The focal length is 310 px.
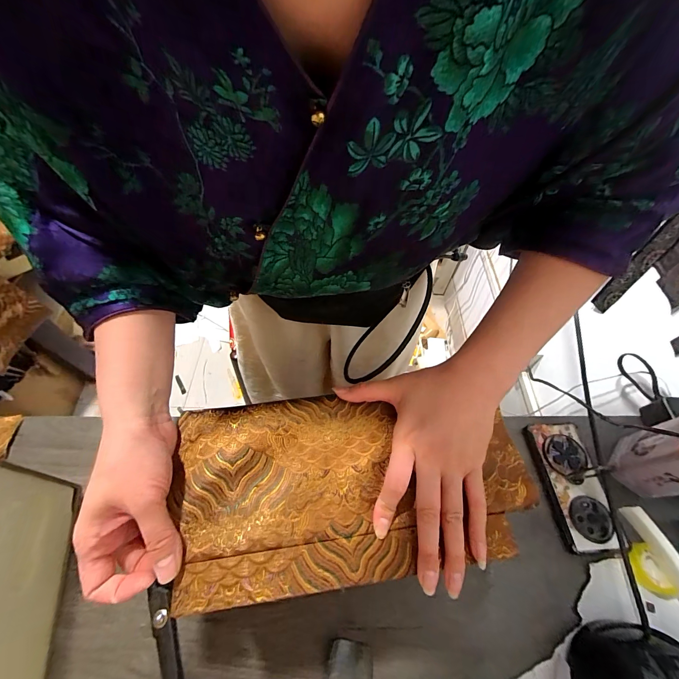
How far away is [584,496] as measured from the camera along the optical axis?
42.7 centimetres

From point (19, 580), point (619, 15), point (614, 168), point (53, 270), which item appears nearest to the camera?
point (619, 15)

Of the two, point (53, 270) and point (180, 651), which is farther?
point (180, 651)

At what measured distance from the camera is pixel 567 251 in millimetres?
275

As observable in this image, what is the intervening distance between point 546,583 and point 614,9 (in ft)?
1.683

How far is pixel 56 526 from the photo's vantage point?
0.379 metres

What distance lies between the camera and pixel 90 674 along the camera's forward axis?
0.337 m

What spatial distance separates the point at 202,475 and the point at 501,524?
0.255m

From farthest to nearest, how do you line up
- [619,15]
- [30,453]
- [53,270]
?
[30,453], [53,270], [619,15]

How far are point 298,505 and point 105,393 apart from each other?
184 mm

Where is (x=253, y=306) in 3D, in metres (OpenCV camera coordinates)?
(-0.144, -0.056, 0.528)

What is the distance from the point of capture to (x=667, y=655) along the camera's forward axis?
1.086 feet

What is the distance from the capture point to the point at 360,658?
343 millimetres

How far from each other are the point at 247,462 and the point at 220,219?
206 mm

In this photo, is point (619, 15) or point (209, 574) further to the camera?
point (209, 574)

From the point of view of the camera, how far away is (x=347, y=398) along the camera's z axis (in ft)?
1.008

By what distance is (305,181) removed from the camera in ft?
0.706

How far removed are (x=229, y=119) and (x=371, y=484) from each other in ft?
0.932

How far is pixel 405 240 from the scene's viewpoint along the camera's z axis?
0.807 feet

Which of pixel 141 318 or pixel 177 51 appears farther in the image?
pixel 141 318

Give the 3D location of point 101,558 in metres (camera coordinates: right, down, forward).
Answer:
(-0.177, 0.163, 0.234)

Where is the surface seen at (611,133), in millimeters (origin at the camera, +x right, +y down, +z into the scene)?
(178, -135, 206)

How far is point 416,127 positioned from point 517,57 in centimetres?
5.6
